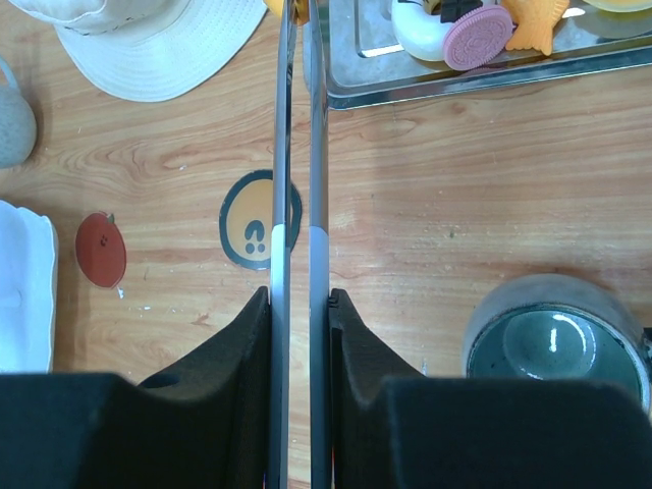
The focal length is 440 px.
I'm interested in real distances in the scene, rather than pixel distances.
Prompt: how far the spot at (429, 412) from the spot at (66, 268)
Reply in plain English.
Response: Around 22.5 in, point to point.

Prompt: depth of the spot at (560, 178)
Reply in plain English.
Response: Its depth is about 11.1 in.

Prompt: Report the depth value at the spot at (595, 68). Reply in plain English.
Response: Approximately 10.5 in.

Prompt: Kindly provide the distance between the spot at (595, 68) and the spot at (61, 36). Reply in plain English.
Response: I'd say 20.8 in.

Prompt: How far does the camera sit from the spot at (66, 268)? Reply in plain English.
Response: 20.1 in.

